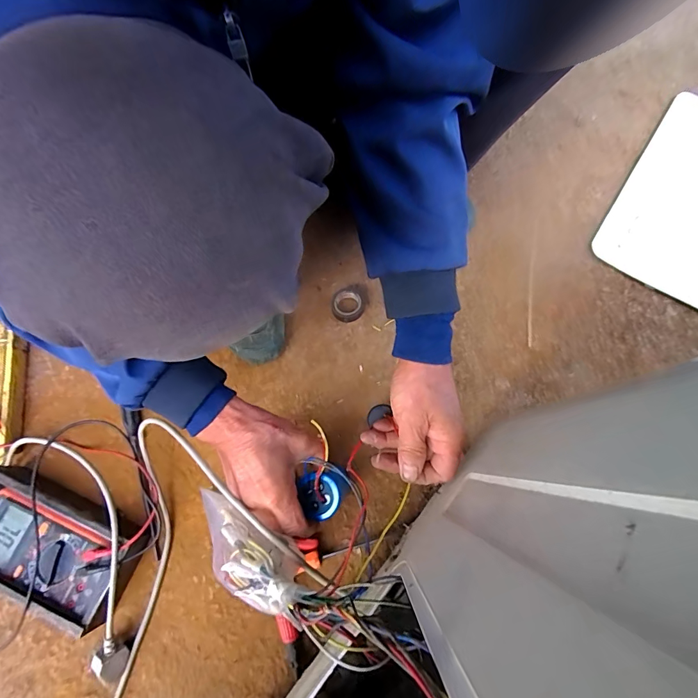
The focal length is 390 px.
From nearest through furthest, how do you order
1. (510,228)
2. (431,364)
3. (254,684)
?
(431,364) < (254,684) < (510,228)

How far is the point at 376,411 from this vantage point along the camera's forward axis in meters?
0.443

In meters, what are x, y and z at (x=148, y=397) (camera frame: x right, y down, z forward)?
(-0.179, 0.043, 0.350)

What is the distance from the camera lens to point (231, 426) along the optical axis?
0.367m

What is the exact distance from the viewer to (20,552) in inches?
17.48

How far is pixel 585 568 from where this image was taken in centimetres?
14.5

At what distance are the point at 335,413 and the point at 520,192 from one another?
458mm

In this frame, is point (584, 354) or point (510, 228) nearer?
point (584, 354)

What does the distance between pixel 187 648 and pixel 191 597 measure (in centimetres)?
5.2

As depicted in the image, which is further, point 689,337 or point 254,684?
point 689,337

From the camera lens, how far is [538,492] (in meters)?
0.222

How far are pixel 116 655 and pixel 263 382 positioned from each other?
33.7 cm

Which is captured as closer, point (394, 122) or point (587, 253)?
point (394, 122)

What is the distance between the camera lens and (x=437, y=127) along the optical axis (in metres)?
0.311

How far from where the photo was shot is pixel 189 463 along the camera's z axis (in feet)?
1.661

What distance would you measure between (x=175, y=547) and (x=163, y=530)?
2.5 centimetres

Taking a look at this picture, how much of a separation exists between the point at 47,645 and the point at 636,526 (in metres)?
0.613

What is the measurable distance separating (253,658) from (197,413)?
0.996ft

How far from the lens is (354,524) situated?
48.6cm

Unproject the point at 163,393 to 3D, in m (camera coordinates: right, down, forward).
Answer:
(-0.166, 0.040, 0.352)

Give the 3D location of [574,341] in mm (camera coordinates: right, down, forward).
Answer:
(320, -10, 554)

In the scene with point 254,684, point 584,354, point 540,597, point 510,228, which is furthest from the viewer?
point 510,228

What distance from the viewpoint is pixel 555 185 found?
0.629 m
